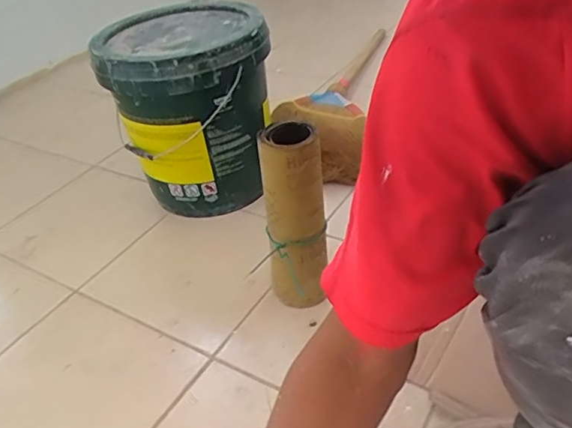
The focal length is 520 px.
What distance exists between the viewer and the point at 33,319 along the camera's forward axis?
0.868 metres

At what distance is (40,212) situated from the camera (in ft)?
3.730

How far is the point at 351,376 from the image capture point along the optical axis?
411 mm

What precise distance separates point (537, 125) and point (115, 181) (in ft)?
3.411

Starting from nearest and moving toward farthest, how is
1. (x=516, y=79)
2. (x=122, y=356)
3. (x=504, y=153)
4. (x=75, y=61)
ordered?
1. (x=516, y=79)
2. (x=504, y=153)
3. (x=122, y=356)
4. (x=75, y=61)

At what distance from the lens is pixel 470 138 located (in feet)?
0.889

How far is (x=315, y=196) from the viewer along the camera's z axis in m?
0.668

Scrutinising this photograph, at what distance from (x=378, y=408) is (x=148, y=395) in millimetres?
403

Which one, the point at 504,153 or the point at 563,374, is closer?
the point at 563,374

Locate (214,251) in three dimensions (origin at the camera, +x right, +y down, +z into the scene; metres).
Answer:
(-0.130, 0.068, 0.947)

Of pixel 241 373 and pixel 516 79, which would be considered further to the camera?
pixel 241 373

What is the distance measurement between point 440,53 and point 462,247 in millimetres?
128

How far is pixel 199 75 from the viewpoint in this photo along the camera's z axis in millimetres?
805

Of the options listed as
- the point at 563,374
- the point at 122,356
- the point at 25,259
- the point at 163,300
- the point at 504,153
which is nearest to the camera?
the point at 563,374

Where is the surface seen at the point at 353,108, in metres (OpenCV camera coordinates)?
(0.164, -0.257, 1.256)

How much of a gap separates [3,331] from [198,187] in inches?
15.78

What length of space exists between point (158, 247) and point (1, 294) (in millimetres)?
280

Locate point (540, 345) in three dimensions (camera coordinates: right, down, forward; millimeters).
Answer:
(100, 51, 201)

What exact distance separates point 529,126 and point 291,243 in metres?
0.480

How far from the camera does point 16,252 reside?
102.5cm

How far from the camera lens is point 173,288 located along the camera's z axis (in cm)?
88.0

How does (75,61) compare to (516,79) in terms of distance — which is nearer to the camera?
(516,79)

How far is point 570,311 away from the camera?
0.184m
